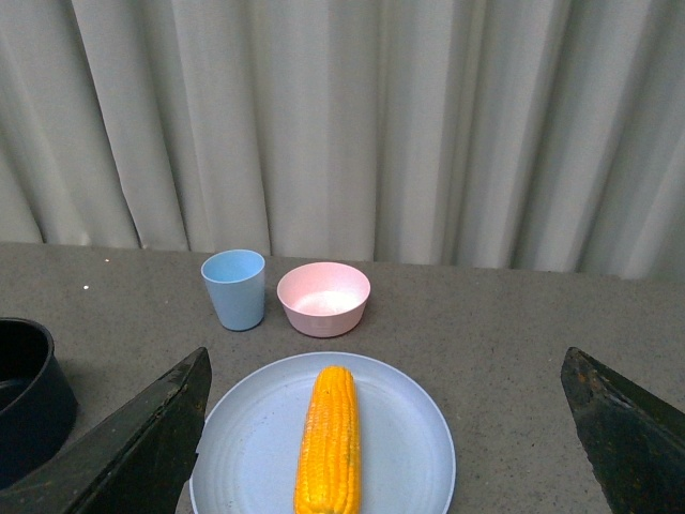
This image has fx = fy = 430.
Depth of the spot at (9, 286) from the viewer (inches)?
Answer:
25.4 inches
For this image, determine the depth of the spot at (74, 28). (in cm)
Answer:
55.9 centimetres
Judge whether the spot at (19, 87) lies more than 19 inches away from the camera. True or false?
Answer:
true
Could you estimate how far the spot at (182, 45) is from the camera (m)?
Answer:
0.532 metres
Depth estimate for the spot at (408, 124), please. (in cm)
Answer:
59.6 centimetres
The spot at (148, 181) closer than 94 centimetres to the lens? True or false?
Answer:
true
